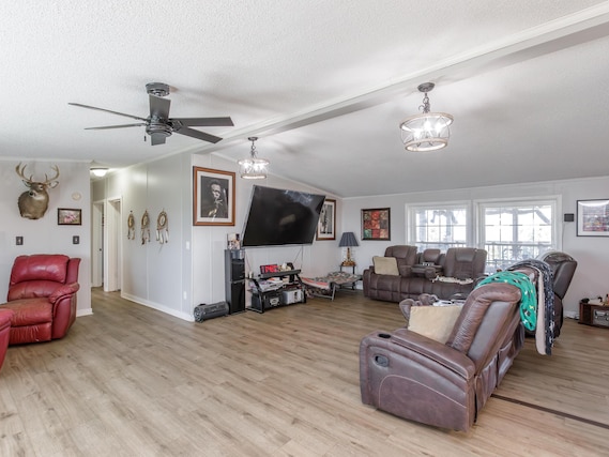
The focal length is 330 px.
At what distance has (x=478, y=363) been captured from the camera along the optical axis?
2165 millimetres

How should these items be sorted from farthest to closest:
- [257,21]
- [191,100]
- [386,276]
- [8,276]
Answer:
[386,276] > [8,276] > [191,100] > [257,21]

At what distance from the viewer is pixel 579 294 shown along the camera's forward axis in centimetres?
510

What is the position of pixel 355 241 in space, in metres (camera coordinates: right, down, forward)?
(1.18, 0.30, 7.57)

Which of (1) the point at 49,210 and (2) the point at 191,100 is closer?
(2) the point at 191,100

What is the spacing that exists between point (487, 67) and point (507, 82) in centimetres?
60

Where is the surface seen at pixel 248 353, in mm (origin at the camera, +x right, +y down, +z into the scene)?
(-618, 1384, 3590)

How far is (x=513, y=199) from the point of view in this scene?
18.6 feet

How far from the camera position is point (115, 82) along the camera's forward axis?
256 centimetres

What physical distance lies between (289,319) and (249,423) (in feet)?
8.80

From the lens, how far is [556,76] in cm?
264

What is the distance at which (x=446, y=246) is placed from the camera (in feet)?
21.6

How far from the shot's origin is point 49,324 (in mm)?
3826

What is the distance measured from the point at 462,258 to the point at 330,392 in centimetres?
416

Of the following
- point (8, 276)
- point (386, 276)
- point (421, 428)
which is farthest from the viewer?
point (386, 276)

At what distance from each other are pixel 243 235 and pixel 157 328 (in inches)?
75.0

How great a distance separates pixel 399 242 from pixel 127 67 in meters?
5.93

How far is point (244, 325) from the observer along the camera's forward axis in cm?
465

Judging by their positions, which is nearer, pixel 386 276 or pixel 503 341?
pixel 503 341

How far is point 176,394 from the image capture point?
270 centimetres

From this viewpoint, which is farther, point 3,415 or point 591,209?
point 591,209

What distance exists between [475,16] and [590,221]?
471cm

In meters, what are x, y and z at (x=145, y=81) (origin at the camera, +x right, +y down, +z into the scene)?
(-1.27, -1.17, 2.57)
